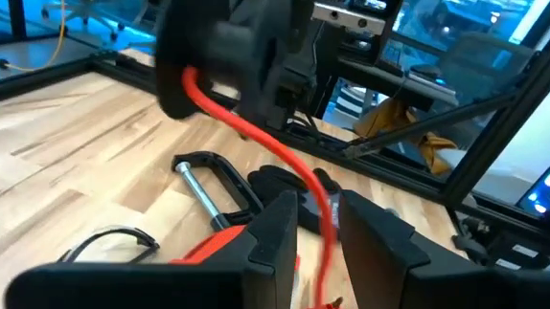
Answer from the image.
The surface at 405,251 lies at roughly 0.062 metres from the camera.
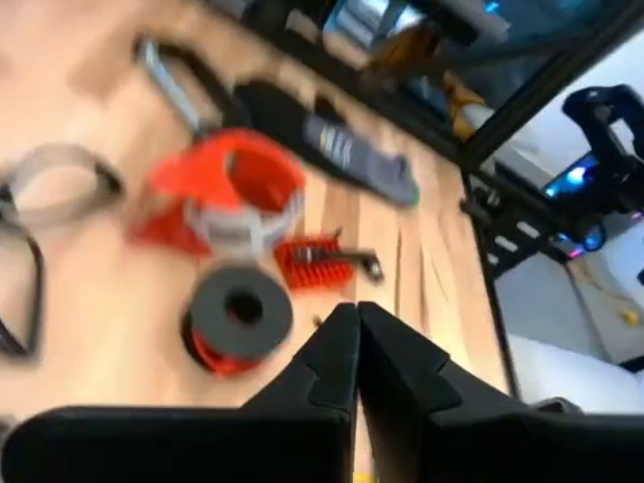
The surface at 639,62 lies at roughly 2.547 metres from the camera.
